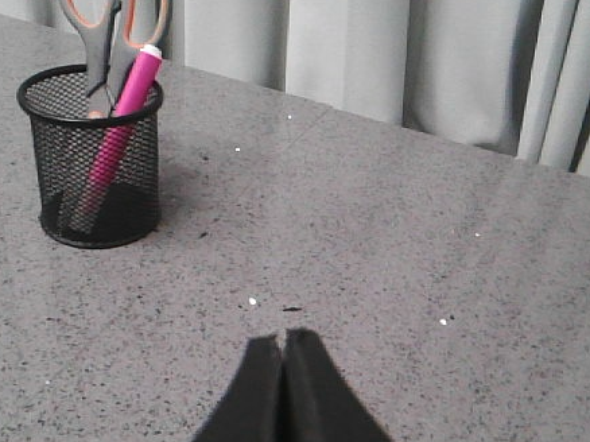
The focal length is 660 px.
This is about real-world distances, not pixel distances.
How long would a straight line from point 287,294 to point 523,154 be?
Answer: 0.339 m.
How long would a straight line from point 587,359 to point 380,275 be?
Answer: 0.135 m.
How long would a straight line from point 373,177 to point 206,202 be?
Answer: 0.149 m.
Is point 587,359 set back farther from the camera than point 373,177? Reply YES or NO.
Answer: NO.
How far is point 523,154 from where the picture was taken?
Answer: 0.649 m.
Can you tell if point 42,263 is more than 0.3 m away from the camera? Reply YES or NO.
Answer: YES.
